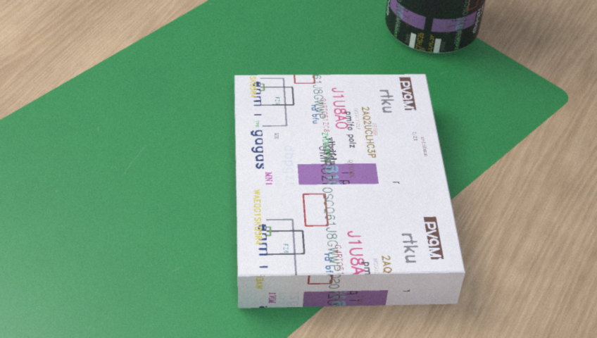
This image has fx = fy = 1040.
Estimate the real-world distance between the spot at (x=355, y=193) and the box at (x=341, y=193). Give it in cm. Best guess: 0.8 centimetres.
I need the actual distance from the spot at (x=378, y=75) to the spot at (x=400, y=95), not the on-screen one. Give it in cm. Straight line: 2.4 centimetres.
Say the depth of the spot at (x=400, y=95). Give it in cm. I'd estimate 71.3 centimetres.
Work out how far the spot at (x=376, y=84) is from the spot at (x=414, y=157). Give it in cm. 7.2 centimetres or so.
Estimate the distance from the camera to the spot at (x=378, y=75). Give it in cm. About 72.5 centimetres.
